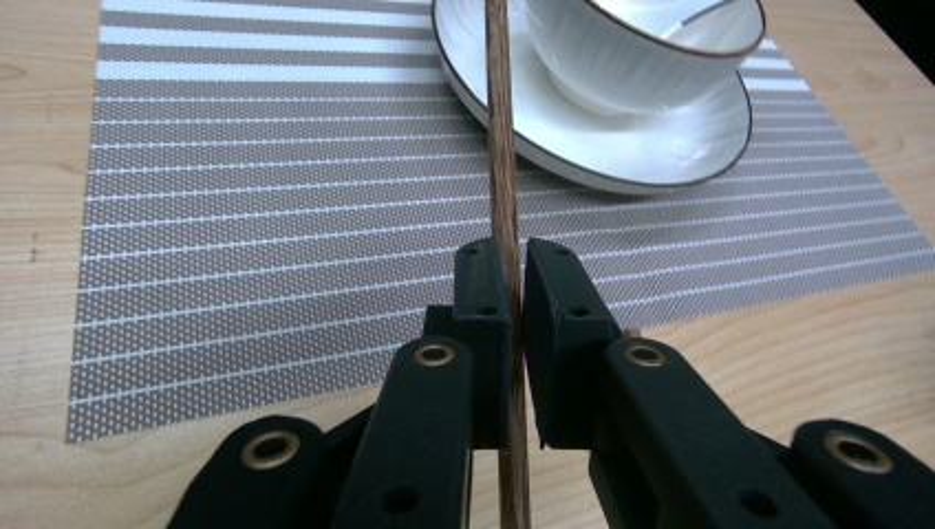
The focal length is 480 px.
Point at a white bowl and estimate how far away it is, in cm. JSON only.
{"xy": [638, 56], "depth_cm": 19.8}
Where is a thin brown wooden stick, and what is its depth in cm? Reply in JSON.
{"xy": [503, 225], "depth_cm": 10.6}
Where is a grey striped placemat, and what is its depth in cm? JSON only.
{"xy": [287, 173], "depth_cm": 20.4}
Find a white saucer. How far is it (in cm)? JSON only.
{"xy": [647, 153], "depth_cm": 25.9}
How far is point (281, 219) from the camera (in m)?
0.193
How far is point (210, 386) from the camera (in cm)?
15.7
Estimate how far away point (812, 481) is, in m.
0.056
